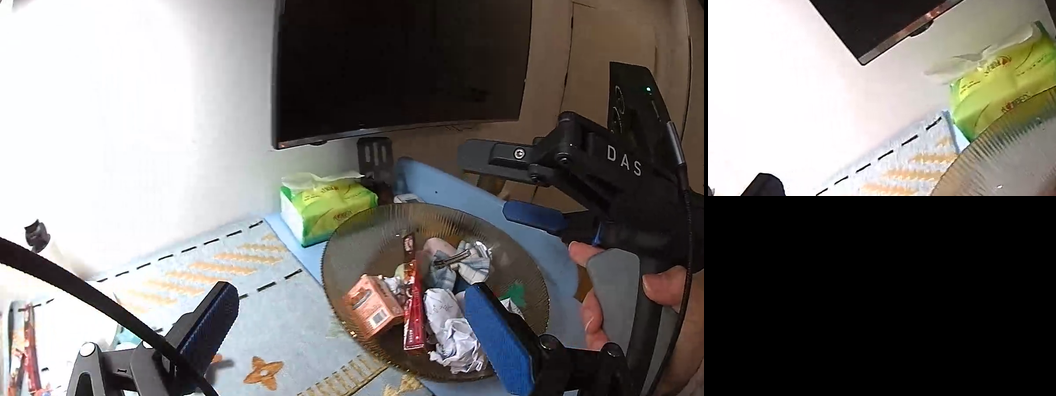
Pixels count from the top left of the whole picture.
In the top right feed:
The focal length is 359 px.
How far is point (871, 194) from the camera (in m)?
0.437
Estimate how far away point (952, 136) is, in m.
0.438
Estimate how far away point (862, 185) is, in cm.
46.3
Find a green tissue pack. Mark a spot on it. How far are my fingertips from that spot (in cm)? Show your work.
Where the fingertips would meet: at (935, 164), depth ≈ 12.9 cm
Green tissue pack: at (1012, 85), depth ≈ 36.2 cm
Ahead = object depth - fingertip depth = 36.2 - 12.9 = 23.3 cm
Right of the fingertips ≈ 8.1 cm
Down from the fingertips ≈ -1.6 cm
Distance = √(ahead² + right² + down²) = √(23.3² + 8.1² + (-1.6)²) = 24.7 cm
